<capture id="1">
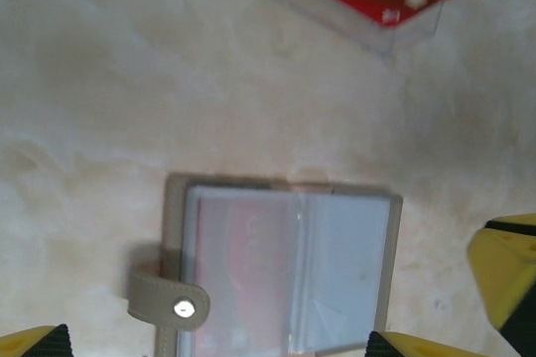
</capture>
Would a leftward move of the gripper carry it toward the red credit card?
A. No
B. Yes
A. No
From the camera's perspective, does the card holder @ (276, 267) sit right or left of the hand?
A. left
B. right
B. right
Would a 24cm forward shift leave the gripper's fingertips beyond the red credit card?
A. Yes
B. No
A. Yes
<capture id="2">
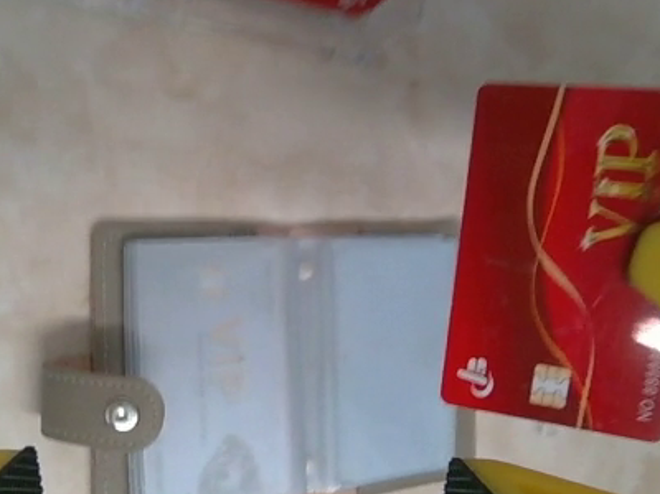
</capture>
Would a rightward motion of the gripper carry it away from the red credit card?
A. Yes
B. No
B. No
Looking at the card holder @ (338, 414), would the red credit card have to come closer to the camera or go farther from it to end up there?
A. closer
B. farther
B. farther
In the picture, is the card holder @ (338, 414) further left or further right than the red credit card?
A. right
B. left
B. left
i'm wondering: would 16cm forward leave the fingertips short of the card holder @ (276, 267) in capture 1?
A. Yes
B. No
B. No
